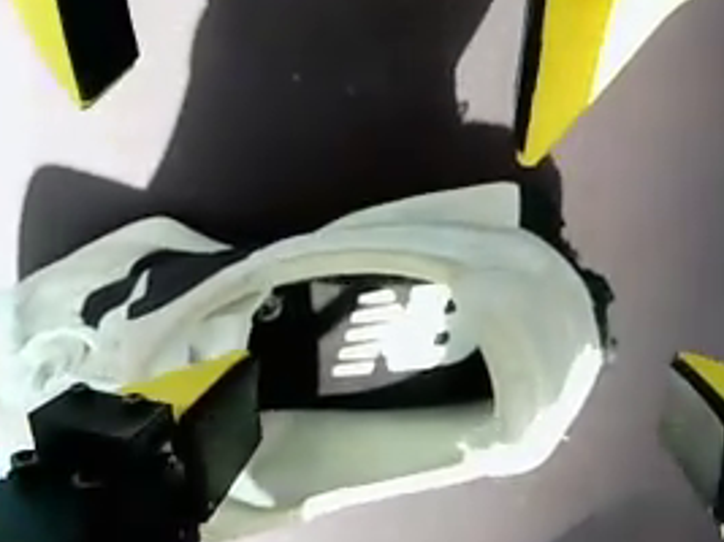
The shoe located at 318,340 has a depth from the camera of 207 millimeters.
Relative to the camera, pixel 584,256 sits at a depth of 219 millimeters.
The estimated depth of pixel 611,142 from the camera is 209 millimeters.
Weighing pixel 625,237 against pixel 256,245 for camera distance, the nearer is pixel 625,237.
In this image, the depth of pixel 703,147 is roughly 200 millimeters.
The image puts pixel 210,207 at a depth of 251 millimeters.
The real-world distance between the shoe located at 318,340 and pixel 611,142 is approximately 137 millimeters.
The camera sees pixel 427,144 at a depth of 226 millimeters.
